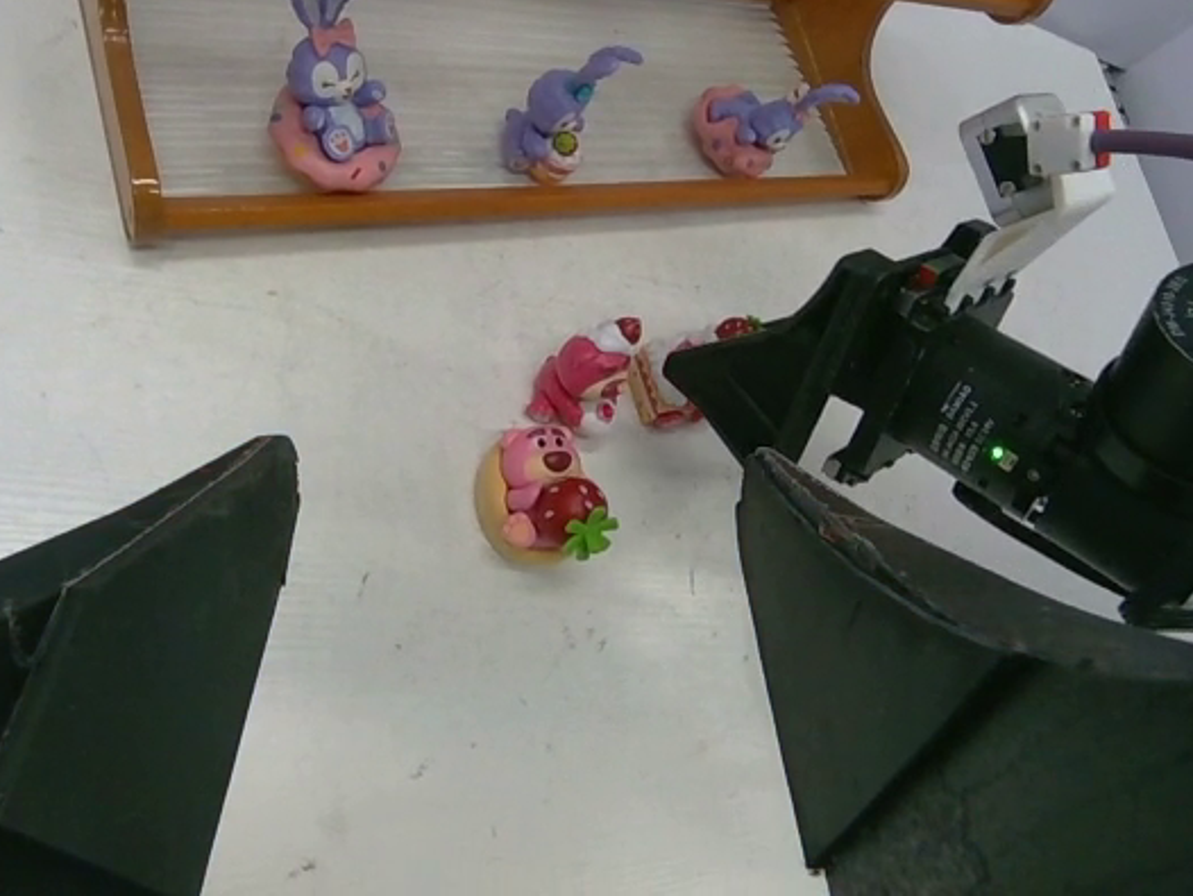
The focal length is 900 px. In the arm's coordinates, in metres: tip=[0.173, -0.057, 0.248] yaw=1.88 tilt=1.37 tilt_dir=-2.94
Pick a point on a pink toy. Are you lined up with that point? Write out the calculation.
Pink toy: pixel (581, 375)
Going straight down, the gripper lands at: (260, 653)
Gap right in the image ≈ 0.116 m
Gap up in the image ≈ 0.124 m
Image right, in the arm's axes = (cos(yaw), sin(yaw)) = (cos(1.88), sin(1.88)) = (-0.304, 0.953)
Image up, in the arm's axes = (-sin(yaw), cos(yaw)) = (-0.953, -0.304)
Move = gap right * image right + gap up * image up = 0.116 * (-0.304, 0.953) + 0.124 * (-0.953, -0.304) = (-0.153, 0.073) m
Goal = tip + move = (0.173, -0.057) + (-0.153, 0.073) = (0.020, 0.016) m
Length of the move = sqrt((-0.153)^2 + 0.073^2) = 0.170 m
Lined up (within 0.02 m)? 0.170 >= 0.02, so no
